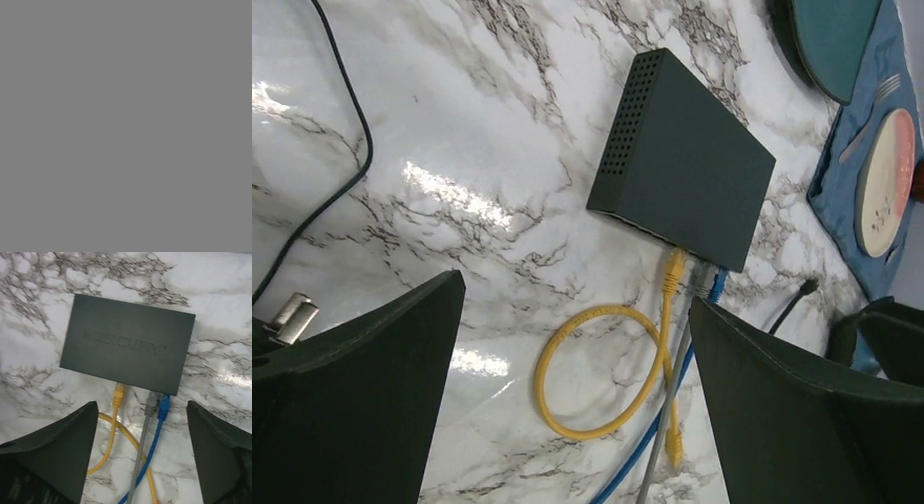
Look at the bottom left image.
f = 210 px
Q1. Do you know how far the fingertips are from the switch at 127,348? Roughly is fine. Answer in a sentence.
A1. The gap from the gripper tips to the switch at 127,348 is around 120mm.

